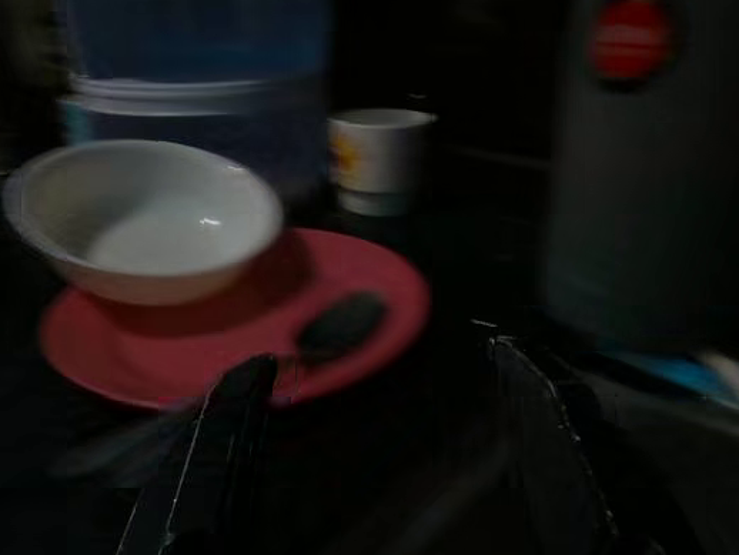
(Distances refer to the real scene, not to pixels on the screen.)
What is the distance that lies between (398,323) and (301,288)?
8.8 cm

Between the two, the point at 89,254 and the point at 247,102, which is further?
the point at 247,102

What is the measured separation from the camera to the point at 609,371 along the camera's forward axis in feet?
1.115

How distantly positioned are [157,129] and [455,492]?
15.10 inches

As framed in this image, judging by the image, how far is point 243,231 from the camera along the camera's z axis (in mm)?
386

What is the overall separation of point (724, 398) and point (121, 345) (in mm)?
324

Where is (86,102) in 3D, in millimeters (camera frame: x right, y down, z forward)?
(-256, -159, 505)

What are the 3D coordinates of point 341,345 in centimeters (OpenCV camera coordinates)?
(-1.5, 3.5, 30.4)

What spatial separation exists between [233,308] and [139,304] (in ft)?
0.180

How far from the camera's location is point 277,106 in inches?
19.44

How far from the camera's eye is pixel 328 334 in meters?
0.318

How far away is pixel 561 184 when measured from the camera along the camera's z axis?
0.336 m

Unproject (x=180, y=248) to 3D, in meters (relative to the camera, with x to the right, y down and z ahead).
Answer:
(-0.129, -0.020, 0.387)

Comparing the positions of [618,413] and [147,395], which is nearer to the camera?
[147,395]

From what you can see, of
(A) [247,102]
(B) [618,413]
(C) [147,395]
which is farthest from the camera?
(A) [247,102]

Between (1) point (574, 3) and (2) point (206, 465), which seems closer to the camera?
(2) point (206, 465)

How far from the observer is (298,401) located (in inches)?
10.37

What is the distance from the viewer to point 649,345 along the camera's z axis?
329 millimetres

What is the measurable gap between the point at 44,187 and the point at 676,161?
35.5cm

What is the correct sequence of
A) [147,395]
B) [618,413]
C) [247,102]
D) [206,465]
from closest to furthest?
[206,465], [147,395], [618,413], [247,102]

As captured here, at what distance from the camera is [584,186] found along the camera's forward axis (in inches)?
12.48

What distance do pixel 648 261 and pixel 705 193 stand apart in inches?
1.70

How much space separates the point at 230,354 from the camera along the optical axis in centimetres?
30.9
